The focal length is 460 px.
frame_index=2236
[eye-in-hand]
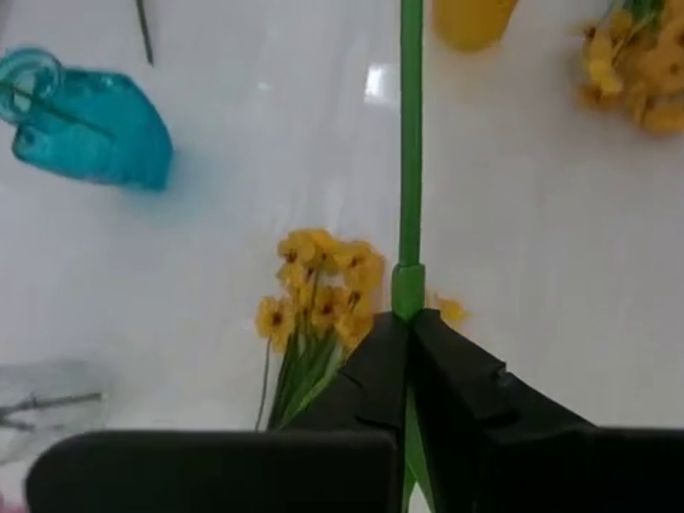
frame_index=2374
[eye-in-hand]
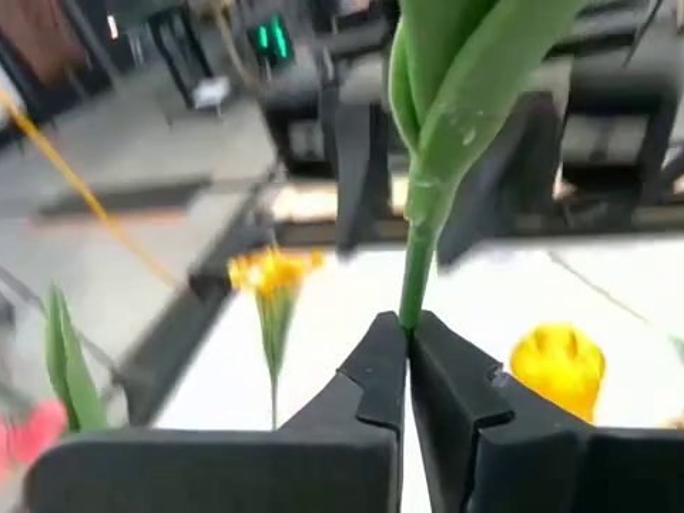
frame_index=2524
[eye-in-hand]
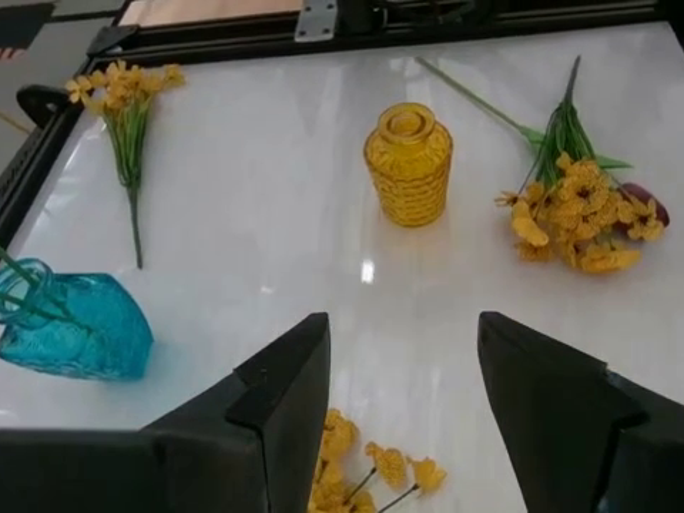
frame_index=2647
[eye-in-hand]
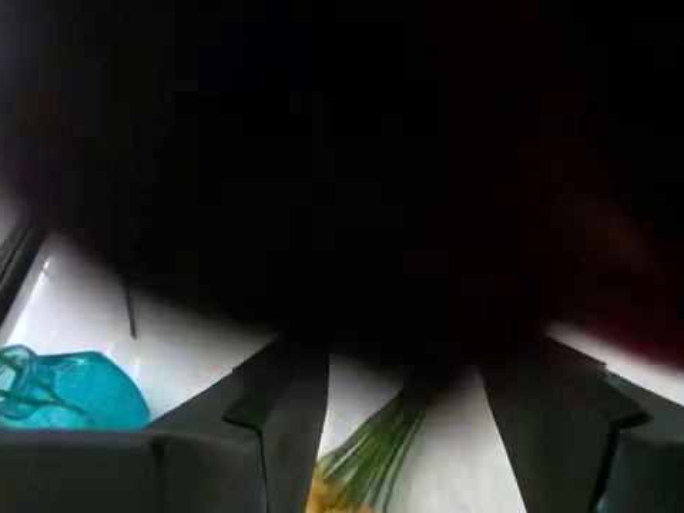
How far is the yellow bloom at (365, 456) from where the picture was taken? approximately 32.1 centimetres
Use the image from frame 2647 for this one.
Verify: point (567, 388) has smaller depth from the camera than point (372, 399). yes
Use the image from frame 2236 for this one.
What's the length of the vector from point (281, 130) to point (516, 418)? approximately 34.7 centimetres
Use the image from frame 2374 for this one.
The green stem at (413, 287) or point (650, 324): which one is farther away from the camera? point (650, 324)
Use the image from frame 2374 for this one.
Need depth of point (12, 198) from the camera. approximately 419.8 centimetres
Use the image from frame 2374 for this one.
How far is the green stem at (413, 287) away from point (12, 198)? approximately 507.3 centimetres
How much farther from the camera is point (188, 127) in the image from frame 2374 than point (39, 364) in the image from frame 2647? 409.9 centimetres
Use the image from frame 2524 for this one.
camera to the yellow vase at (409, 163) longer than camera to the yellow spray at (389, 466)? yes
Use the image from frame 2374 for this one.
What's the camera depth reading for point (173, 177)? approximately 353.6 centimetres
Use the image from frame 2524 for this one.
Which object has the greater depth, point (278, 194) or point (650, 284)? point (278, 194)
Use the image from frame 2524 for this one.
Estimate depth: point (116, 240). approximately 48.3 centimetres
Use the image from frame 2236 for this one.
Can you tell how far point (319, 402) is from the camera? approximately 6.6 centimetres
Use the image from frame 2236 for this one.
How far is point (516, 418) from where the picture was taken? approximately 5.9 centimetres
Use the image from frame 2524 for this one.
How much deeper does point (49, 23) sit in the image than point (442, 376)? approximately 233.0 centimetres
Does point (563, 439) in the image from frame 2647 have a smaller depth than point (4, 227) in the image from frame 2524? yes
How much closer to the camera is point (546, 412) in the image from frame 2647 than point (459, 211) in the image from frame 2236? 27.2 centimetres
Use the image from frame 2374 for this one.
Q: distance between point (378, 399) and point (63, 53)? approximately 620.7 centimetres
